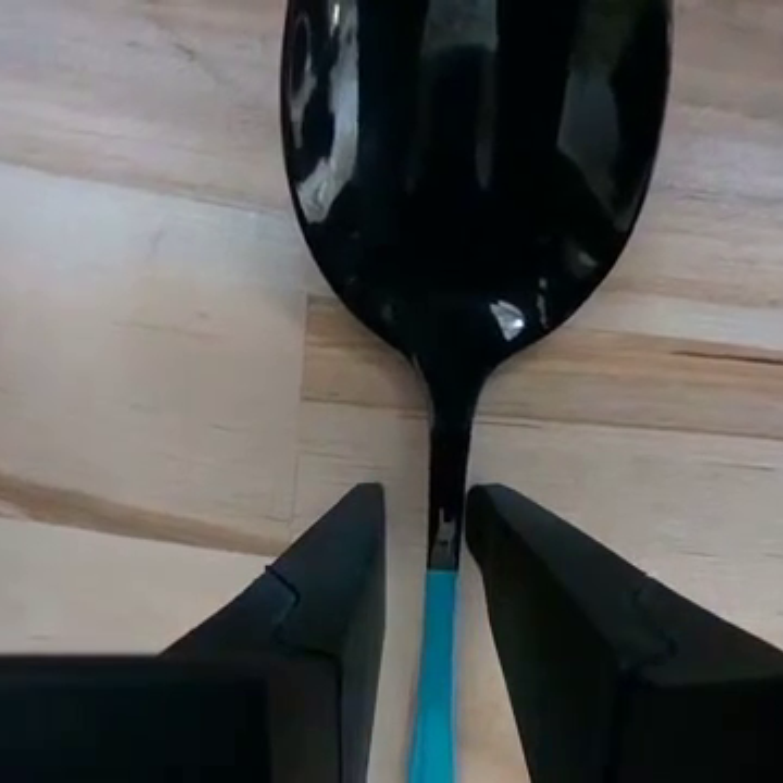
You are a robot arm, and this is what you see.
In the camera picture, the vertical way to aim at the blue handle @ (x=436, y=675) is down.
